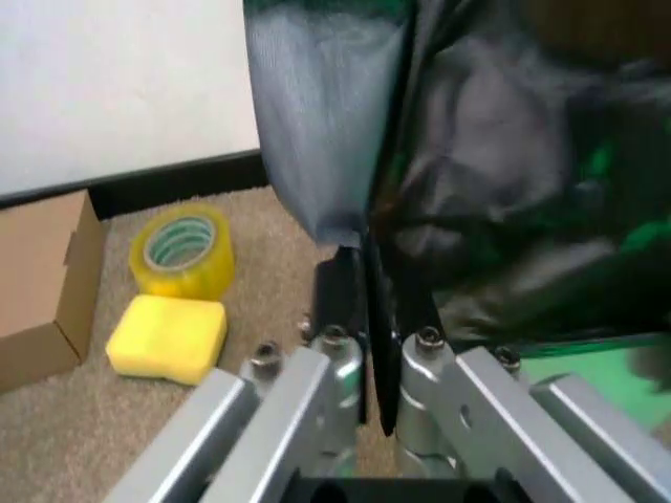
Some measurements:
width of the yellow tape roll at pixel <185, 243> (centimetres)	12.2
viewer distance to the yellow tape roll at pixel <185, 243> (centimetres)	46.7
